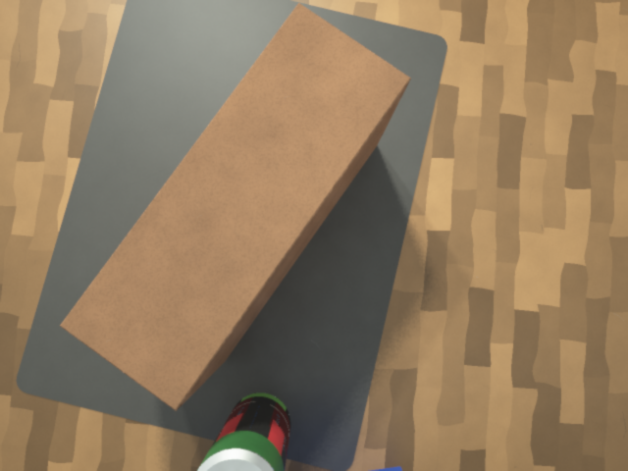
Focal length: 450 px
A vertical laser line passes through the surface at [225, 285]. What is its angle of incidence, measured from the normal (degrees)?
0
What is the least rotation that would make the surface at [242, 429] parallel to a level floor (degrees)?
90
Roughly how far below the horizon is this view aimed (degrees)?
85
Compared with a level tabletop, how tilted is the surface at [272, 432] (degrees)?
90
